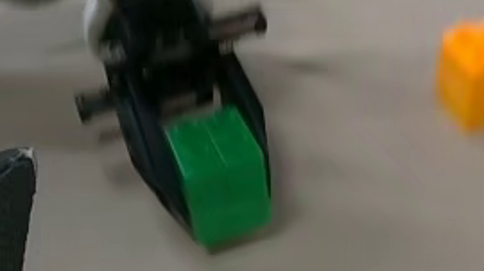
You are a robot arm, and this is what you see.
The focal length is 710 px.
(1) Check the length of the green cube. In inches, please.
Solution: 2.0
